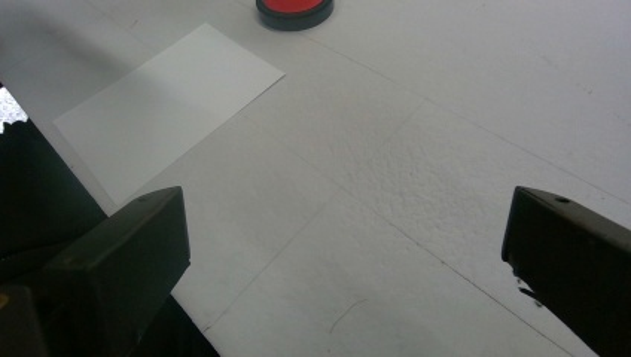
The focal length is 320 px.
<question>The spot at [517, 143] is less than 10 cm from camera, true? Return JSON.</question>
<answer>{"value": false}</answer>
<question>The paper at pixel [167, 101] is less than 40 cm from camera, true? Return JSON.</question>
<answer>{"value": true}</answer>
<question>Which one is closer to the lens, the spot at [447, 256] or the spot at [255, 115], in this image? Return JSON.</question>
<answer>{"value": "spot at [447, 256]"}</answer>
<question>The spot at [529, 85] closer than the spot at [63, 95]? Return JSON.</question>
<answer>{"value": true}</answer>
